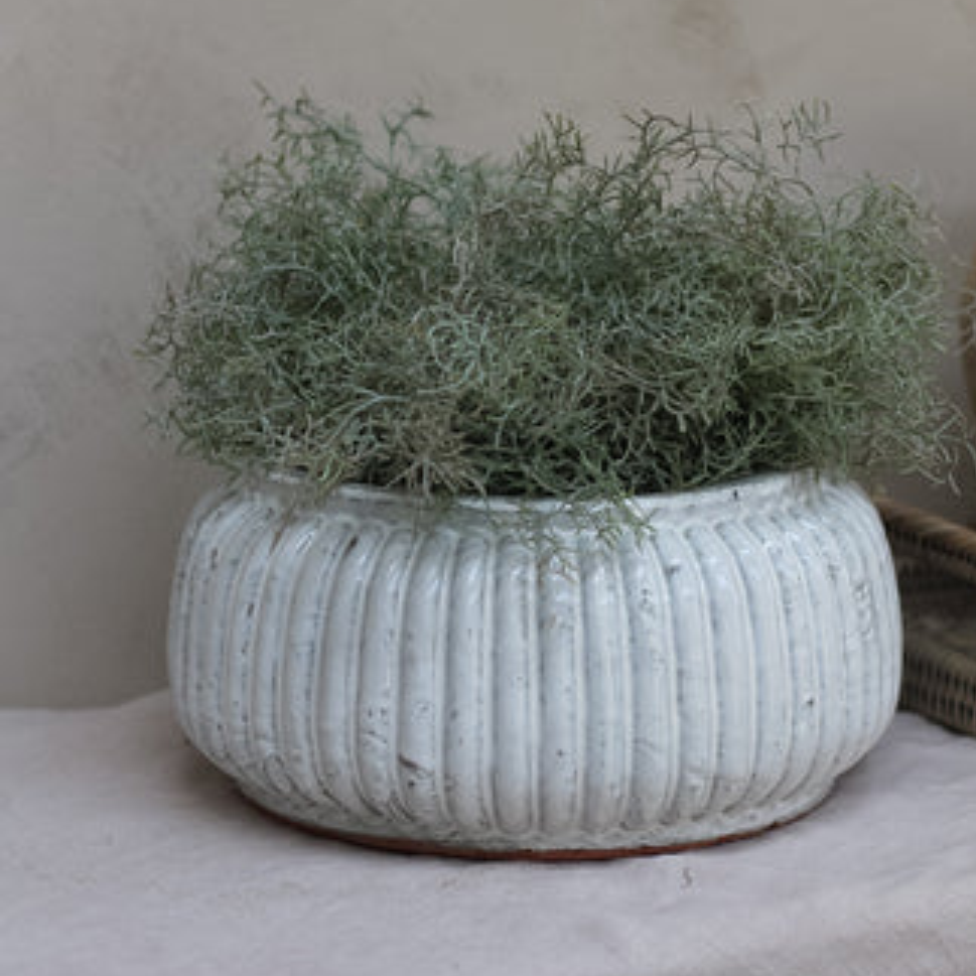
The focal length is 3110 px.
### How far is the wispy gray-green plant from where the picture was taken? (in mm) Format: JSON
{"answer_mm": 1194}

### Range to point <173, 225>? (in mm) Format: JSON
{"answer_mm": 1430}

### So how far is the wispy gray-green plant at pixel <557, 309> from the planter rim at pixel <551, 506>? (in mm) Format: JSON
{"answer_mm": 76}

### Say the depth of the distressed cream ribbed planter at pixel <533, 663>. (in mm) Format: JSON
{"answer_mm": 1180}

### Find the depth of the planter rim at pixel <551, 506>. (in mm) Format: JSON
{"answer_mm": 1184}

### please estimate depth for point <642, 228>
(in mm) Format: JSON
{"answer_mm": 1270}

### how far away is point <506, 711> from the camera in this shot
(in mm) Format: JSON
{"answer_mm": 1180}

